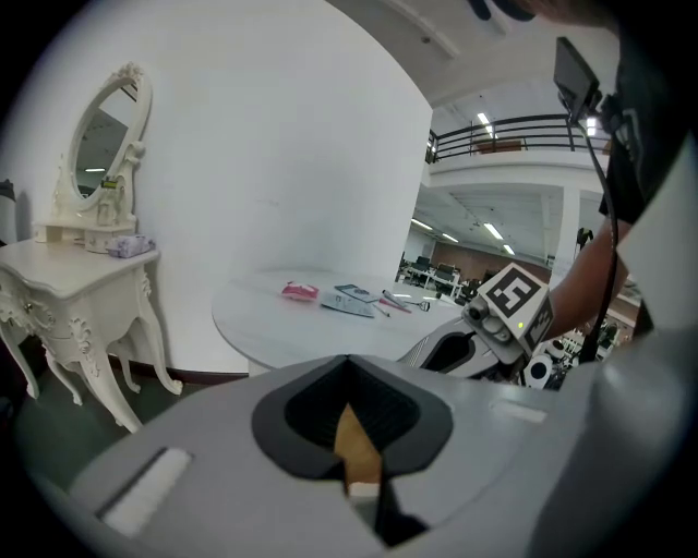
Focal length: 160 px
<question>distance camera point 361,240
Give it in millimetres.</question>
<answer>The depth is 856 mm.</answer>
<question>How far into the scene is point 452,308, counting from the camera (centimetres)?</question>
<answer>70.7 cm from the camera.</answer>
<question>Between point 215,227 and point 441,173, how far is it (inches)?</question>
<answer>It's about 133.2 in.</answer>
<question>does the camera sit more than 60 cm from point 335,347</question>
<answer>no</answer>
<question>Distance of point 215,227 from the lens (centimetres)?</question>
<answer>Point 215,227 sits about 53.8 cm away.</answer>
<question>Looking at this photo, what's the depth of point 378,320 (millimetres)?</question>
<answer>Estimated at 420 mm.</answer>
